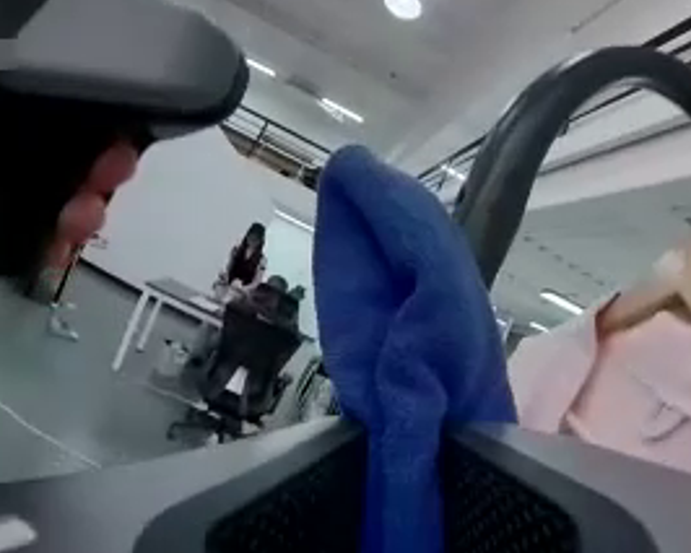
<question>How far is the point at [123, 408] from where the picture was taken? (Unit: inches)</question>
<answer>Estimated at 97.2 in.</answer>
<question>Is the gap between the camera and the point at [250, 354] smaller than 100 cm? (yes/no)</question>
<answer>No</answer>
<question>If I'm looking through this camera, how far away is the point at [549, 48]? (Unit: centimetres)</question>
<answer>346.6 cm.</answer>
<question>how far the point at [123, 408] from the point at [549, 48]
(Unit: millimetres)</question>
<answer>Looks like 5074 mm.</answer>
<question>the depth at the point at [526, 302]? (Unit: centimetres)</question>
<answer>Roughly 467.3 cm.</answer>
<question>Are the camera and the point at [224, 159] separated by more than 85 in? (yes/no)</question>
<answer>Yes</answer>
